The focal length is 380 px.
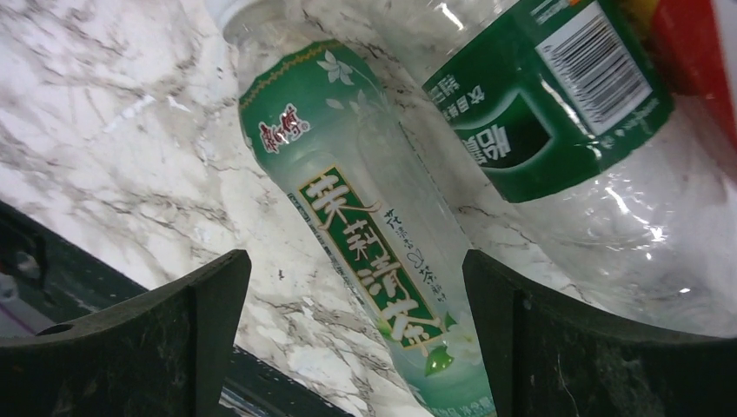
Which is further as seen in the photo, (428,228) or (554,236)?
(554,236)

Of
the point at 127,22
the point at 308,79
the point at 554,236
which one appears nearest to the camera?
the point at 308,79

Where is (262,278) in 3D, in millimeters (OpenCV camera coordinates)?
(-77, 48, 268)

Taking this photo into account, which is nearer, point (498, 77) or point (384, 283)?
point (498, 77)

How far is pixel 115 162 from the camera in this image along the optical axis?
278 millimetres

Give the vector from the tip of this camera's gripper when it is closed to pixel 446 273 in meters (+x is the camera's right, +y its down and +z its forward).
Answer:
(0.037, 0.007, 0.004)

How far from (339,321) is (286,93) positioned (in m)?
0.169

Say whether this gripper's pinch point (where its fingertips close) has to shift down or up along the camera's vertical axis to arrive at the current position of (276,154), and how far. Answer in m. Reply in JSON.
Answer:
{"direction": "up", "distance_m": 0.040}

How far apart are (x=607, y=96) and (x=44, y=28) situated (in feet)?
1.105

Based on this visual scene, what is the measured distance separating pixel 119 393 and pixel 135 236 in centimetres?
27.2

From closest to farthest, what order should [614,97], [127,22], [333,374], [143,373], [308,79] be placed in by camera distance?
[143,373], [614,97], [308,79], [127,22], [333,374]

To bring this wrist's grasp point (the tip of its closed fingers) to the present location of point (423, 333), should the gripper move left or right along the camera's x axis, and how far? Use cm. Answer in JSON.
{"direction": "right", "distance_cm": 2.9}

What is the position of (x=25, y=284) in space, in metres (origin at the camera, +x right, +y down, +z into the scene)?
(-0.362, 0.077, 0.390)

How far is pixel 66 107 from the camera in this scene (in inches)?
10.82

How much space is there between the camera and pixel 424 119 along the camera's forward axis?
7.33 inches

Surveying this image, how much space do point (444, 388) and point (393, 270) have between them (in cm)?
5.7

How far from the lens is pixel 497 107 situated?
0.116m

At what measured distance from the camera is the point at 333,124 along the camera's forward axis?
13.9 centimetres

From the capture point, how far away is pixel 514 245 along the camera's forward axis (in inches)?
7.64

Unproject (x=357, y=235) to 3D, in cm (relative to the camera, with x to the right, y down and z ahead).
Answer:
(-0.5, 1.0, 15.1)

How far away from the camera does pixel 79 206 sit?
1.034 ft

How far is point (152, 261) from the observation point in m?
0.308

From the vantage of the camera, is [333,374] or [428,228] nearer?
[428,228]

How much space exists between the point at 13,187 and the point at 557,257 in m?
0.447

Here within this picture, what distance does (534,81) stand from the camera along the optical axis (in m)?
0.108

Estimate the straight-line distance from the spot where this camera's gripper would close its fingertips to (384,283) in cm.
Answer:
1.8

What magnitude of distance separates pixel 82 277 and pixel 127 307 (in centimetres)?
34.7
